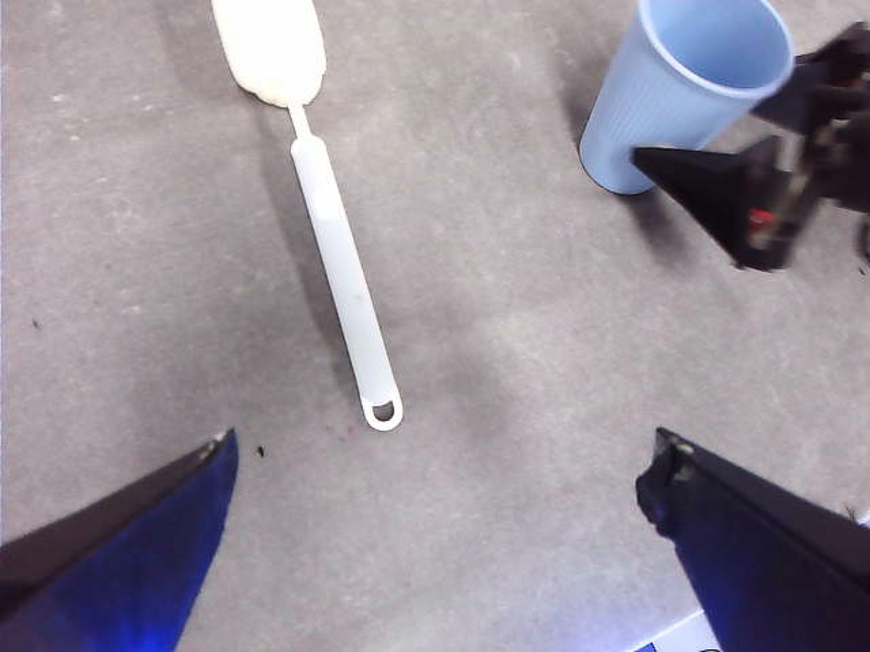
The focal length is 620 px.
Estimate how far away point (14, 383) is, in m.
0.285
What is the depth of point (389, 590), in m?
0.096
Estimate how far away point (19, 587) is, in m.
0.061
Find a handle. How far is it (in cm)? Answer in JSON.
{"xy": [375, 383], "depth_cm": 30.6}
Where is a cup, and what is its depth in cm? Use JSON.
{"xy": [681, 105], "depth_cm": 31.1}
